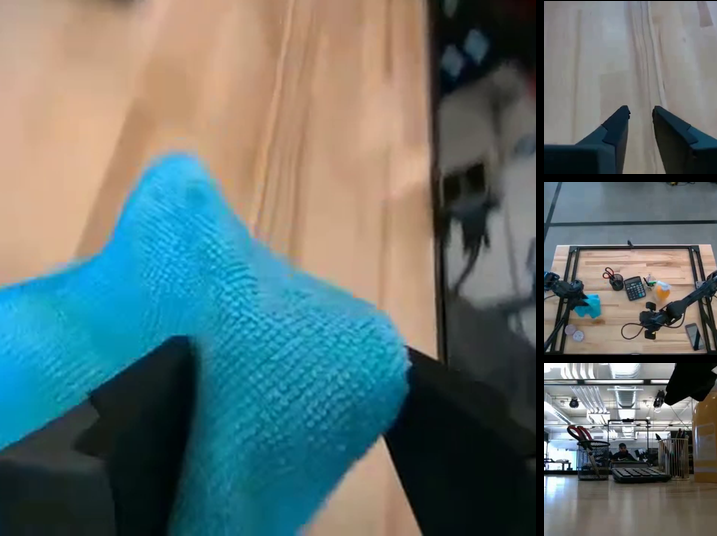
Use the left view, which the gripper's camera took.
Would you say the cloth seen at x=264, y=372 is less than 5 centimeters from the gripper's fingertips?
yep
